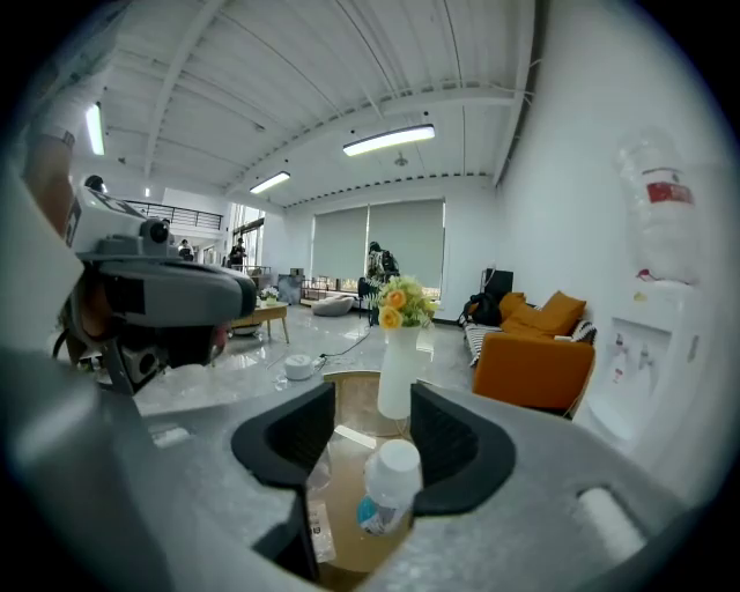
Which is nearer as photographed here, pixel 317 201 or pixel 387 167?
pixel 387 167

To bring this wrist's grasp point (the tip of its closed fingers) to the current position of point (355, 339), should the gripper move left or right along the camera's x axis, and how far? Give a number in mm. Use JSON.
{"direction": "left", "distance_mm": 208}

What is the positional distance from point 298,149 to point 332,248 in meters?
2.524

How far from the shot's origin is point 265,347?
1716mm

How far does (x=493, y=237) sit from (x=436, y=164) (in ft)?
5.661

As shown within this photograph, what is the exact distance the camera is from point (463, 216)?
9.932 feet

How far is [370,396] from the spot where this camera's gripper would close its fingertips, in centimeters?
48.3

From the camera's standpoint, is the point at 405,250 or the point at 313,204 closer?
the point at 405,250

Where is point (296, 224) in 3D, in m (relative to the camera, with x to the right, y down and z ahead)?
(-2.191, -2.108, 4.670)

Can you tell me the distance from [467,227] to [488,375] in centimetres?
307.7

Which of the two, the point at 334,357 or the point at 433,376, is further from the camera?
the point at 334,357

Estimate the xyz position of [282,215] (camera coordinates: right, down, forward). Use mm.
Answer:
(-2733, -2504, 4756)

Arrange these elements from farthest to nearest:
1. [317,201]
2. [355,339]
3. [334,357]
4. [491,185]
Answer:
[317,201]
[491,185]
[355,339]
[334,357]

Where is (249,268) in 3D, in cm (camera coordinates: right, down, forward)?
(-379.6, -86.5, 473.6)

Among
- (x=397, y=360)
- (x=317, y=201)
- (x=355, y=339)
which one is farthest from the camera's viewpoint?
(x=317, y=201)

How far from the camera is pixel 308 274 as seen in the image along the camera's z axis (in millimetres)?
4633

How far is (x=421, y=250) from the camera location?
139.17 inches

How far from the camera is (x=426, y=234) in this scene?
3.461m

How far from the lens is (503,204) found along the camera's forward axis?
251.5cm

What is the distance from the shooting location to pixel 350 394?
0.523 meters

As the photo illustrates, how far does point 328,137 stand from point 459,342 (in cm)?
351.6

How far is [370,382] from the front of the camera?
0.575m

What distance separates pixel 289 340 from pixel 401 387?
2009 millimetres

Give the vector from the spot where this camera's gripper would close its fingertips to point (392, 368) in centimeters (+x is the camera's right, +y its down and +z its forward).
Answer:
(5.6, 11.4, 27.9)

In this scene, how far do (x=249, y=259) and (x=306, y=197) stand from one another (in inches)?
127.19

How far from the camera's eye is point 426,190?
3.269 m

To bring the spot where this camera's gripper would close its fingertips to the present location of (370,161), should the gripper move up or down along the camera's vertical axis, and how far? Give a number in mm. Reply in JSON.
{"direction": "up", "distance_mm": 2537}
